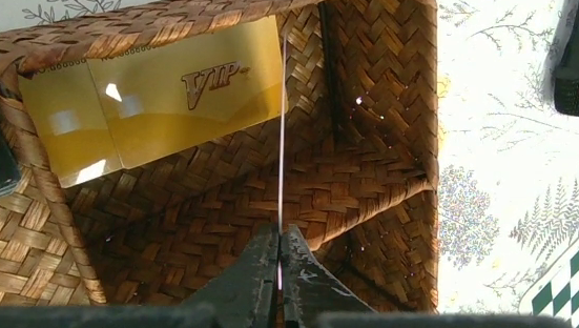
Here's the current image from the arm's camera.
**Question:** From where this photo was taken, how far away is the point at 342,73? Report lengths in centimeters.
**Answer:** About 23.7 centimetres.

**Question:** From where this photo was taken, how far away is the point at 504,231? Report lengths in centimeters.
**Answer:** About 42.2 centimetres.

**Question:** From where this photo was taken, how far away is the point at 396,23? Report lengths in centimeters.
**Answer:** About 19.2 centimetres.

